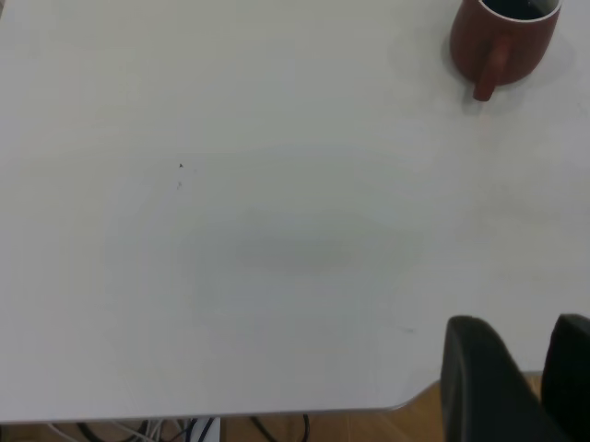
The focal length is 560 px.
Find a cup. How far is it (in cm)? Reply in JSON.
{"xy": [501, 37], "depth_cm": 51.2}
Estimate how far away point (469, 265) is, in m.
0.498
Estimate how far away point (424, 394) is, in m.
0.452
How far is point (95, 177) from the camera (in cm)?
54.2
